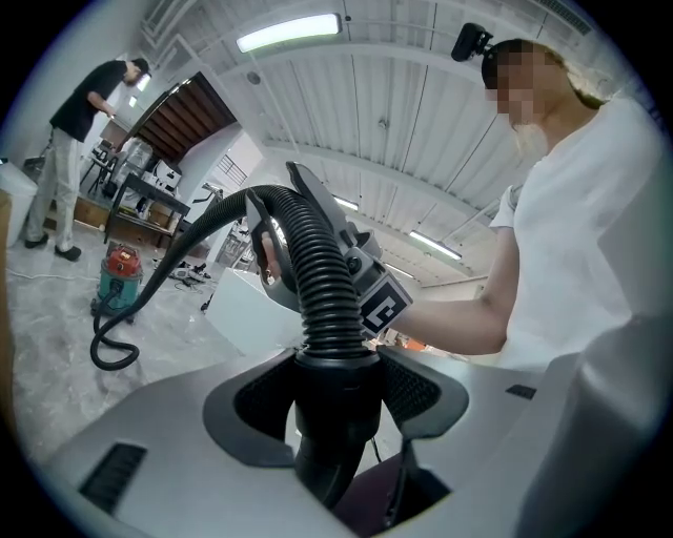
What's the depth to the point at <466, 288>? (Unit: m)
Approximately 3.66 m.

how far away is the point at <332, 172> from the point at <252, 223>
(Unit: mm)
Close to 3516 mm.

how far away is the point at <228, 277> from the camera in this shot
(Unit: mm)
The camera is 1323 mm from the point at <228, 277>.

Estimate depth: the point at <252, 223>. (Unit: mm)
154 mm.

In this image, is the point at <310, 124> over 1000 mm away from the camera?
yes

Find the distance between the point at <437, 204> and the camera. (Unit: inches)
Close to 91 in.

